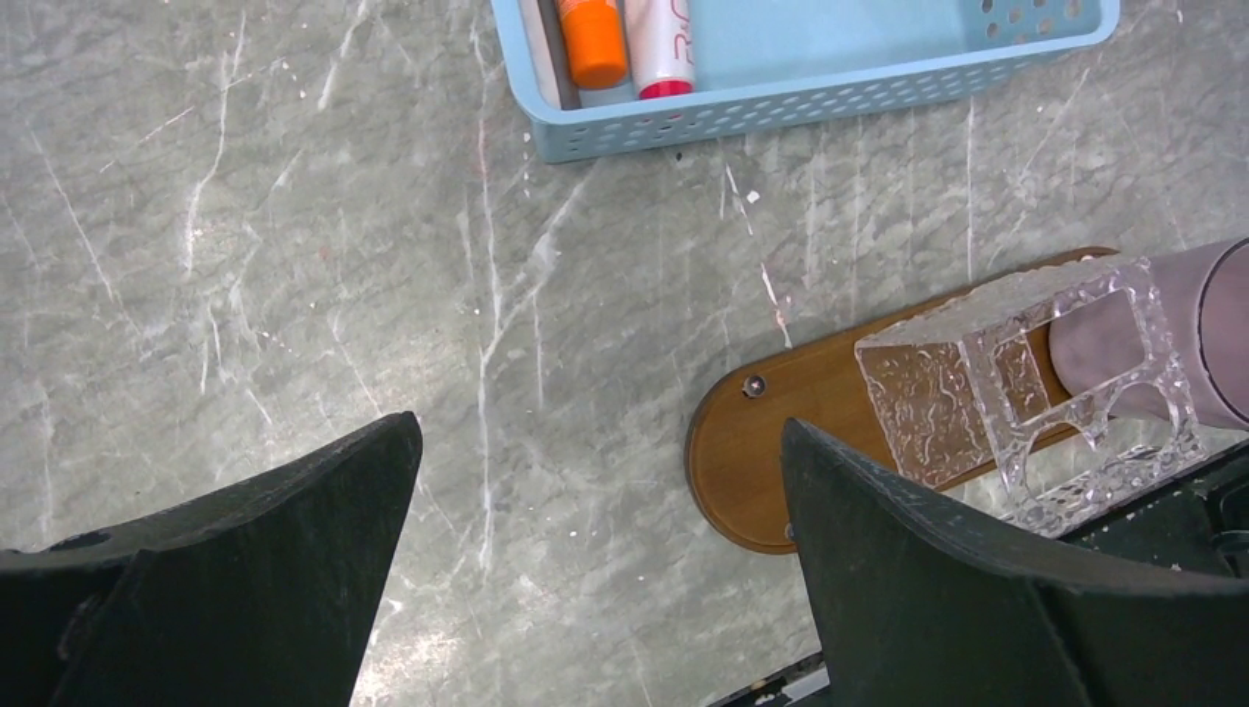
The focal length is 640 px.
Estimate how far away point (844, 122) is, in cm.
36.9
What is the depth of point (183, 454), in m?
0.30
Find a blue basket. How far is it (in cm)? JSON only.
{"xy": [804, 59], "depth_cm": 36.1}
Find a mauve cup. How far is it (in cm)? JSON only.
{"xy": [1204, 273], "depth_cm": 27.8}
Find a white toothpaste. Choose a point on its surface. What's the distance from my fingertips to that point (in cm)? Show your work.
Where the fingertips would meet: at (596, 432), depth ~ 14.9 cm
White toothpaste: at (673, 67), depth ~ 31.3 cm
Forward = object depth - fingertip depth = 31.3 - 14.9 = 16.4 cm
Right of the fingertips ~ 3.1 cm
Down from the fingertips ~ -16.1 cm
Total distance = sqrt(forward**2 + right**2 + down**2) = sqrt(16.4**2 + 3.1**2 + (-16.1)**2) = 23.2 cm
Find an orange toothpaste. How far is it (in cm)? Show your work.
Location: (600, 40)
Edges: (567, 47), (623, 36)
Apparent size = sqrt((623 - 567)**2 + (47 - 36)**2) = 57 px
True size ~ 2.9 cm
Distance = focal length * true size / apparent size = 640 * 2.9 / 57 = 32.6 cm
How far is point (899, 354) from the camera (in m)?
0.34
